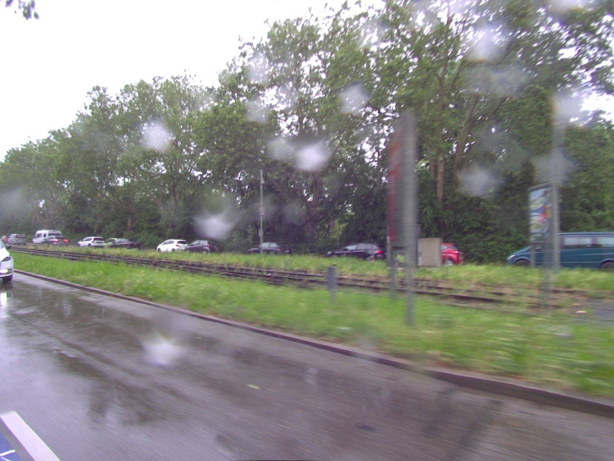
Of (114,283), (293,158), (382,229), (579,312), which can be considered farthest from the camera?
(382,229)

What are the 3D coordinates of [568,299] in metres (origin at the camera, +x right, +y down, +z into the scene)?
(7.38, 1.90, 11.44)

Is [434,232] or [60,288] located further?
[434,232]

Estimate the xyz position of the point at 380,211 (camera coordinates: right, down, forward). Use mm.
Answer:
(5553, -1418, 29783)

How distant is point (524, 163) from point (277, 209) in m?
21.6

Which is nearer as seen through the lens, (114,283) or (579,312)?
(579,312)

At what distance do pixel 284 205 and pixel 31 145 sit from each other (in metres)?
54.4

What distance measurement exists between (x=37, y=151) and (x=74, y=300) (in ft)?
225

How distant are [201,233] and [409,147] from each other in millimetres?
38338

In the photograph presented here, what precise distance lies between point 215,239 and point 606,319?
125 feet

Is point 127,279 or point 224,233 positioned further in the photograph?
point 224,233

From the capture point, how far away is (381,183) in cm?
3119

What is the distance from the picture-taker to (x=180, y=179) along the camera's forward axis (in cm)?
4427

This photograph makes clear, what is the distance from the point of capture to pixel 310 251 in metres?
33.8

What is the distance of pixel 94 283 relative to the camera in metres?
11.0

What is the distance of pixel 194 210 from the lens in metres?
41.7

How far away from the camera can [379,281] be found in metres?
15.1

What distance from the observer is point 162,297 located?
9.02 metres

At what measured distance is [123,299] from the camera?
9.53 m

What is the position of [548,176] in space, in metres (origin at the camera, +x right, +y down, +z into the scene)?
(15.72, -3.46, 26.24)

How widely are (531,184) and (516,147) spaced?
4.77 meters

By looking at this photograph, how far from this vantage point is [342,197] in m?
31.6

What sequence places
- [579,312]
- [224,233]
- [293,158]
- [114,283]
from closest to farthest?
[579,312]
[114,283]
[293,158]
[224,233]
